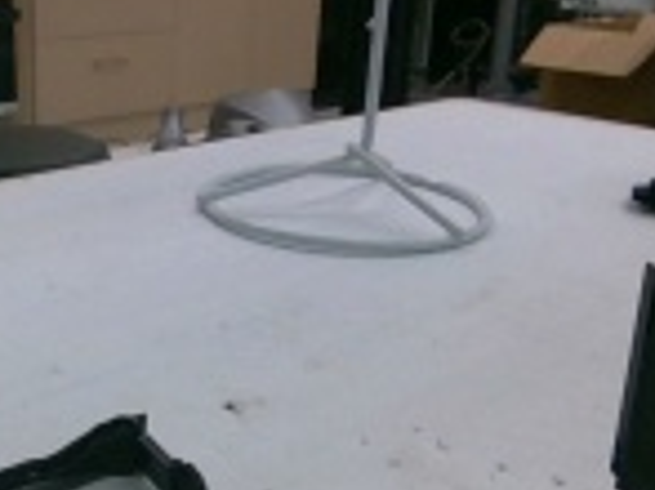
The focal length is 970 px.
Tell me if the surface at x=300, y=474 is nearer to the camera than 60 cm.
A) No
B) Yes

B

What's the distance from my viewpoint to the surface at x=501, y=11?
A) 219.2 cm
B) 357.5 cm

B

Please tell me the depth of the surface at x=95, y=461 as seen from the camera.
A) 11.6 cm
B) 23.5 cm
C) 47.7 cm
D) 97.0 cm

B

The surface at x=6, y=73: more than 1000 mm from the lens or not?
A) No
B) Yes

B

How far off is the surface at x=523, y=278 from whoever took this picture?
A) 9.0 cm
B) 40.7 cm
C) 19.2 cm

B

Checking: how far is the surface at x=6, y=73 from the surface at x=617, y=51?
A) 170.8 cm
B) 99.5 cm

A

